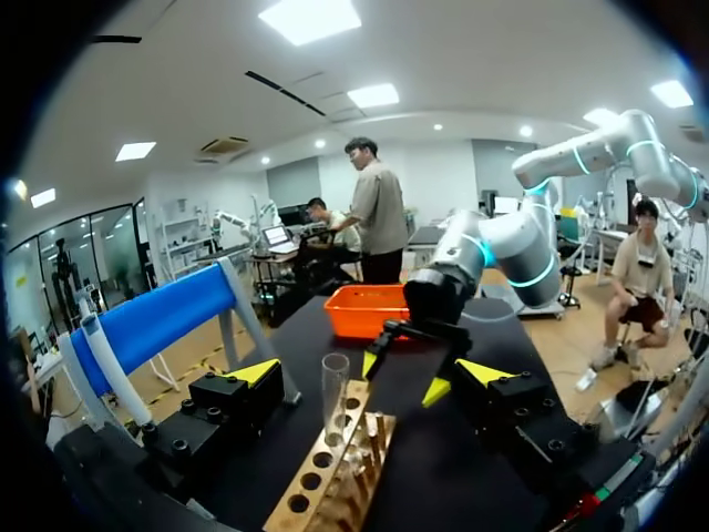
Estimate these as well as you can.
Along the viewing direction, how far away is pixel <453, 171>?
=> 4.551 m.
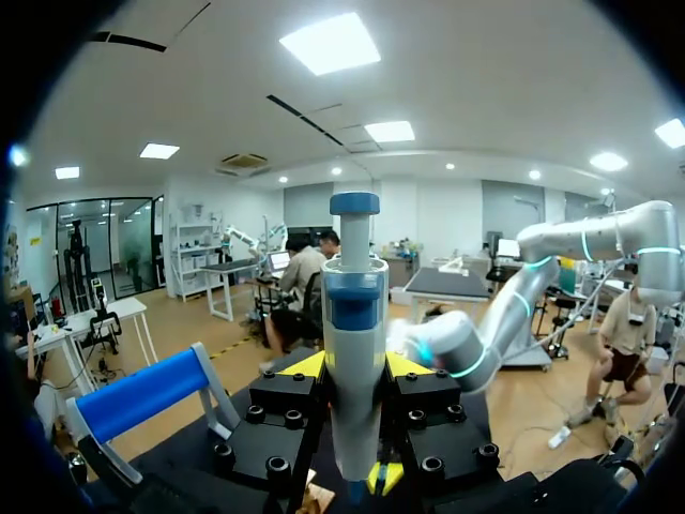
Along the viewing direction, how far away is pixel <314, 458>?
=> 0.349 m.
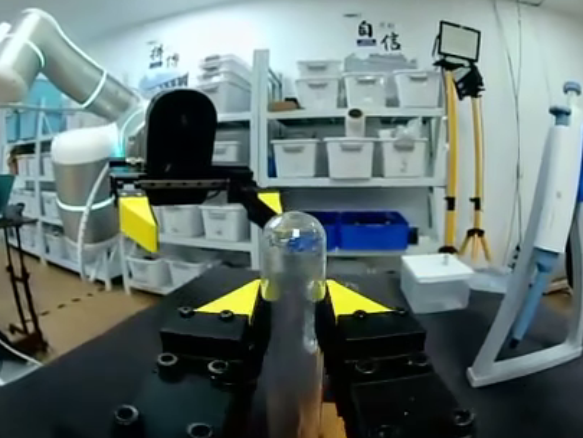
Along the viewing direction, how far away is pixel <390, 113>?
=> 1.649 m.
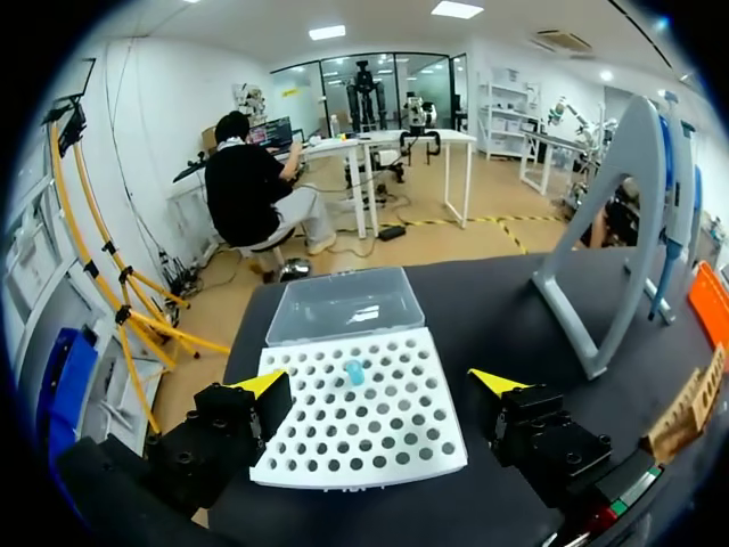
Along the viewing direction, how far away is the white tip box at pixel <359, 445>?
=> 0.116 m.
